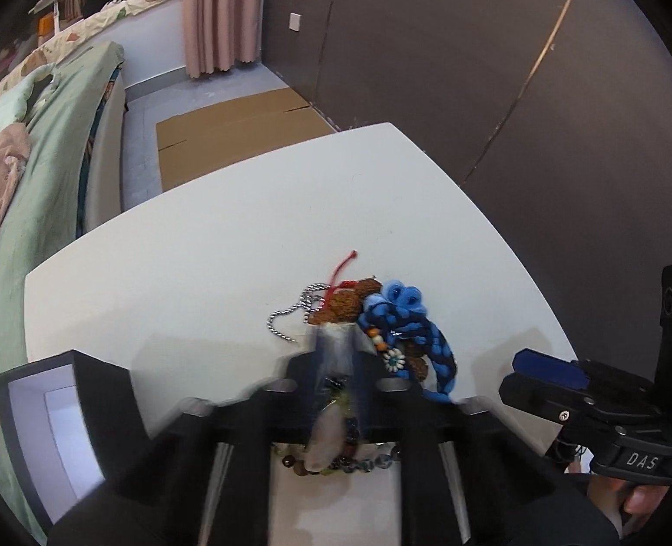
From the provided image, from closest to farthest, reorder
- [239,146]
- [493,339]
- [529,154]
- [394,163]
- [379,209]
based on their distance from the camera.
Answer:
[493,339] < [379,209] < [394,163] < [529,154] < [239,146]

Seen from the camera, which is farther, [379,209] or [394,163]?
[394,163]

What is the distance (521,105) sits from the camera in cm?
36.5

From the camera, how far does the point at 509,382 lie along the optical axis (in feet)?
0.35

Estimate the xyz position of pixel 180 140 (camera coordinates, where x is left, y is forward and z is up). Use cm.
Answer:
(61.9, 83.6, 52.3)

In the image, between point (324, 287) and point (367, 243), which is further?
point (367, 243)

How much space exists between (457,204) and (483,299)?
0.10 m

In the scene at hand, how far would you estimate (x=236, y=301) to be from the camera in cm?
16.4

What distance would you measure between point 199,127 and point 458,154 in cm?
97.8

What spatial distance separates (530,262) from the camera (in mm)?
517

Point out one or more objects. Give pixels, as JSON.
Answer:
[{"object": "silver chain", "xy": [289, 312]}, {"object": "white cloth pouch", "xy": [333, 431]}]

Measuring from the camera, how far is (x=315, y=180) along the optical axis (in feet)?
0.72

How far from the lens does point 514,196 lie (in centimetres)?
49.0

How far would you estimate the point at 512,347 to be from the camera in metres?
0.18

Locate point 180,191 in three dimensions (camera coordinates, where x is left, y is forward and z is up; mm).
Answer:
(133, 193, 69)

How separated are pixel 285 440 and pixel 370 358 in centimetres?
4.6

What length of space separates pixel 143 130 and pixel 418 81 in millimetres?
1144

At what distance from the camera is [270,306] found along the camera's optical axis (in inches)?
6.56
